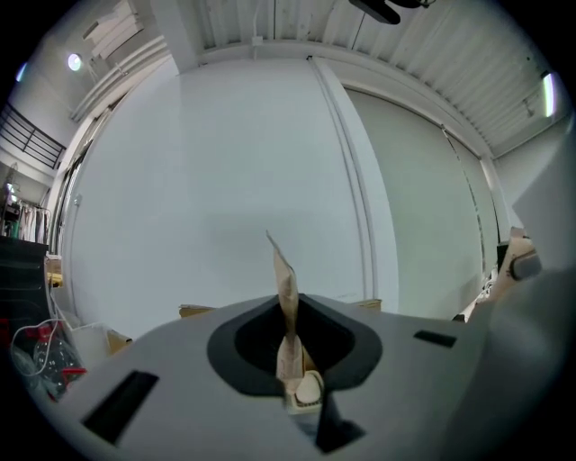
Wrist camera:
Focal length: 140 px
Input: i need the depth for the point at (247,243)
Give it in centimetres.
Output: Around 38.4 cm.
Input: i need the depth for the point at (236,165)
Give it in centimetres.
Output: Around 42.5 cm.
Input: i need the depth for the point at (328,257)
Give it in centimetres.
Output: Around 39.1 cm.
